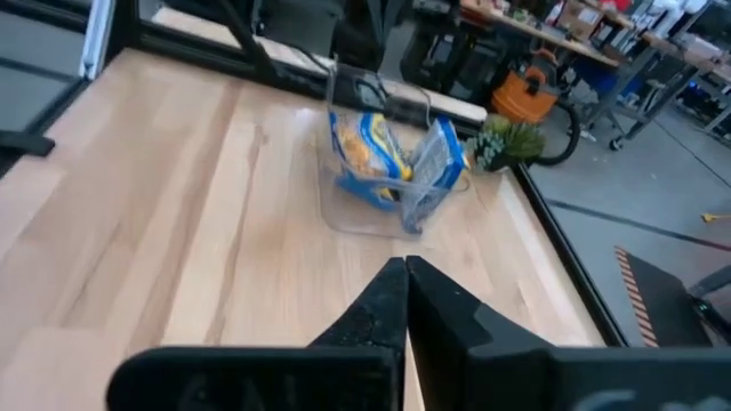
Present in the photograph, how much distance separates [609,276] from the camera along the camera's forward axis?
212.3 cm

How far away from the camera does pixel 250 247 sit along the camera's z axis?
0.403 metres

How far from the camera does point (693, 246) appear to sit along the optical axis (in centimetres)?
280.6

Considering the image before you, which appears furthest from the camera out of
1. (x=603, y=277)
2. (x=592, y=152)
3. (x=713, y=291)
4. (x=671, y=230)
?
(x=592, y=152)

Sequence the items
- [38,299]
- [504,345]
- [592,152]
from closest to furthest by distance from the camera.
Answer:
[504,345]
[38,299]
[592,152]

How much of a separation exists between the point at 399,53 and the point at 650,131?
338.6cm

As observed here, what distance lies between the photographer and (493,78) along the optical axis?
2.997 m

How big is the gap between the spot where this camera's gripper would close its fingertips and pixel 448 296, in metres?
0.032

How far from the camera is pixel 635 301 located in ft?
6.712

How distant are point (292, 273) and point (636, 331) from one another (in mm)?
2148

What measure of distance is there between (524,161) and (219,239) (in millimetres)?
601

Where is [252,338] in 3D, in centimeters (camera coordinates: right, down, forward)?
(-10.5, 12.0, 33.7)

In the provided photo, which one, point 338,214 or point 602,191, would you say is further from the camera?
point 602,191

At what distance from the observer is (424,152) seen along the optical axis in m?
0.492

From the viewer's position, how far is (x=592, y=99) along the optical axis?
3.782m

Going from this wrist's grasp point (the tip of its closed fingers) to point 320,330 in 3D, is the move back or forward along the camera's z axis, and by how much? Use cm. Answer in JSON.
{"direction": "forward", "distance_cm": 25.7}

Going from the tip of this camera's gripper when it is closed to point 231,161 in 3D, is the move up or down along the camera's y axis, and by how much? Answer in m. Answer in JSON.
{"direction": "up", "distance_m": 0.078}

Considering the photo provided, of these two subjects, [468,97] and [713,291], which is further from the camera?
[468,97]

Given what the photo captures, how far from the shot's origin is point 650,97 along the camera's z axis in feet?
11.029

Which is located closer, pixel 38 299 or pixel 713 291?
pixel 38 299

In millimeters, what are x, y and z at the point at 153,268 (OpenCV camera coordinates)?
(-203, 58, 349)

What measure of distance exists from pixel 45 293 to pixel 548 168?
119.67 inches

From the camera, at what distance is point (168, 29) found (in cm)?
61.9

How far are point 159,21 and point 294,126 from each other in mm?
327

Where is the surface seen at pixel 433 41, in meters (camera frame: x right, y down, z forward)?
(0.487, -1.225, 2.725)

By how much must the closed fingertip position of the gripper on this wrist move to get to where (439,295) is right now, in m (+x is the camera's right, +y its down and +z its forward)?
(0.005, 0.000, -0.031)

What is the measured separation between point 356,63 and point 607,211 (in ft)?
8.874
